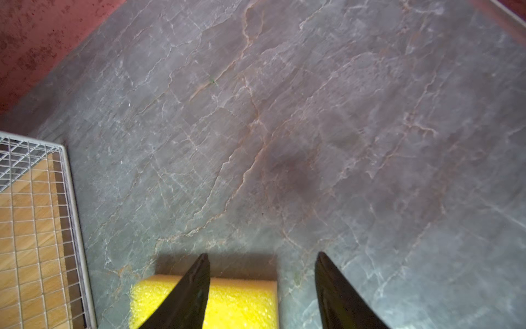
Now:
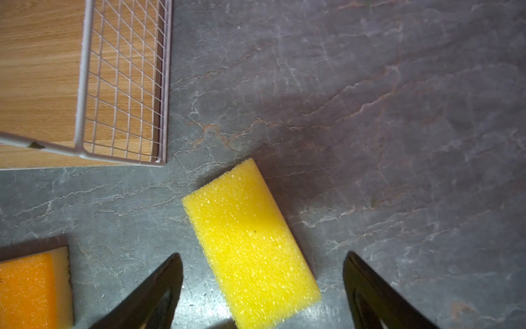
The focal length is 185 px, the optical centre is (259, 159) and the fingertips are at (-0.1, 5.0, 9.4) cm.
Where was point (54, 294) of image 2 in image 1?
out of view
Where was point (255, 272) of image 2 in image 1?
out of view
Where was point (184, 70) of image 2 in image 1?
[91, 225]
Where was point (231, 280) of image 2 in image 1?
out of view
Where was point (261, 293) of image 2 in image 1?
out of view
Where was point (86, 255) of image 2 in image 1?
out of view
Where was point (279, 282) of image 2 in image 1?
out of view
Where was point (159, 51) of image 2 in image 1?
[64, 223]
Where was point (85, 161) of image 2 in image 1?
out of view
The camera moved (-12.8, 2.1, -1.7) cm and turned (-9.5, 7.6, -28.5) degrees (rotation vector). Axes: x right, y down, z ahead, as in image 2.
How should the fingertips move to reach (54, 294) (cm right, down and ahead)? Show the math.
In image 1: out of view, so can't triangulate
Estimated depth ≈ 15.9 cm
Right of the camera ≈ -17.7 cm
Down from the camera ≈ 10.9 cm
From the fingertips = (right, down, depth) − fingertips = (-17.7, 10.9, 15.9) − (-0.1, 5.0, 9.4) = (-17.6, 5.9, 6.5) cm
Between the fingers? no
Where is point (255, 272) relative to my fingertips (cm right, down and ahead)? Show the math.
In image 1: out of view, so can't triangulate
Estimated depth ≈ 14.0 cm
Right of the camera ≈ -0.3 cm
Down from the camera ≈ 7.9 cm
From the fingertips = (right, down, depth) − fingertips = (-0.3, 7.9, 14.0) − (-0.1, 5.0, 9.4) = (-0.2, 2.9, 4.6) cm
Between the fingers? no
